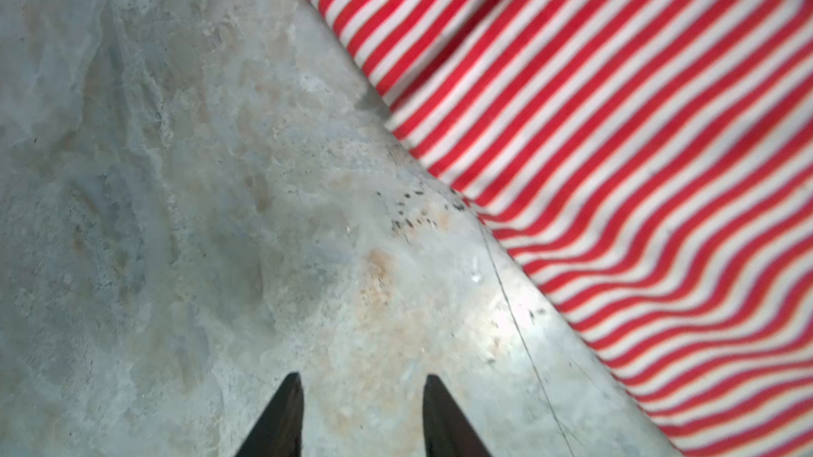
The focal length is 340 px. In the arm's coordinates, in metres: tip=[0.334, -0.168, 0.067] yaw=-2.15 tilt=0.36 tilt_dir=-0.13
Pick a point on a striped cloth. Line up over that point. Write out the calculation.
Striped cloth: pixel (605, 62)
Spot straight below the gripper: (380, 290)
Error right in the image ≈ 0.079 m
Error up in the image ≈ 0.089 m
Image right, in the arm's axes = (cos(yaw), sin(yaw)) = (cos(-2.15), sin(-2.15)) = (-0.547, -0.837)
Image up, in the arm's axes = (-sin(yaw), cos(yaw)) = (0.837, -0.547)
Move = error right * image right + error up * image up = 0.079 * (-0.547, -0.837) + 0.089 * (0.837, -0.547) = (0.031, -0.115) m
Goal = tip + move = (0.334, -0.168) + (0.031, -0.115) = (0.365, -0.283) m
Length of the move = sqrt(0.031^2 + (-0.115)^2) = 0.119 m
Lined up already (within 0.02 m)? 0.119 >= 0.02, so no
